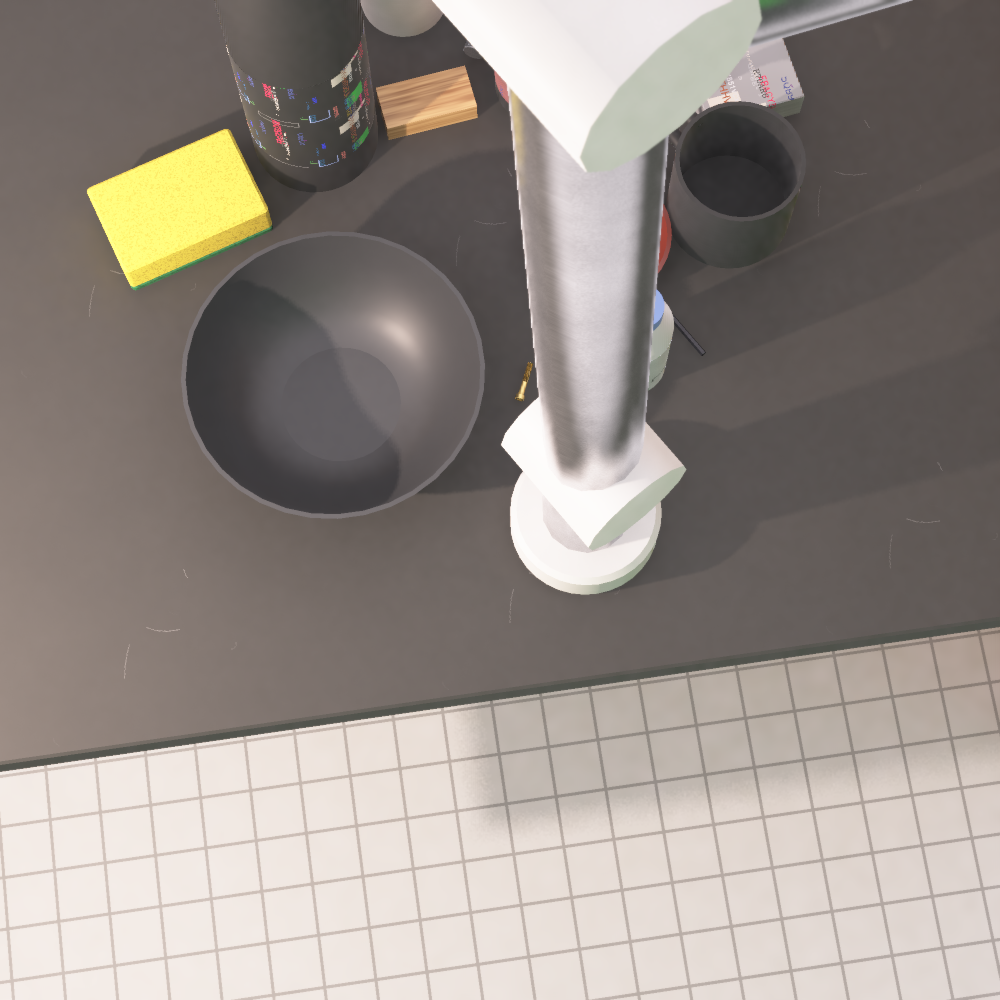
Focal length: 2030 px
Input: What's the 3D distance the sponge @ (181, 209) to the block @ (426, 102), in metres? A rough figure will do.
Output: 0.2 m.
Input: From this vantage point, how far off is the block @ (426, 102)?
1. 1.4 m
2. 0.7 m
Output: 1
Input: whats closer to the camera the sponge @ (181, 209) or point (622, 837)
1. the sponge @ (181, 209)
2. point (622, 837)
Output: 1
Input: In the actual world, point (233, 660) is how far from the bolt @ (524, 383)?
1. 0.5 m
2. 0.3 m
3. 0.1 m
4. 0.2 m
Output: 2
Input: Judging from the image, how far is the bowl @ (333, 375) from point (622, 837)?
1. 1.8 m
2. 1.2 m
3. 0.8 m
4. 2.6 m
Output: 3
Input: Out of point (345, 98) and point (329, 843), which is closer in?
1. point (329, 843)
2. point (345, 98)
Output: 2
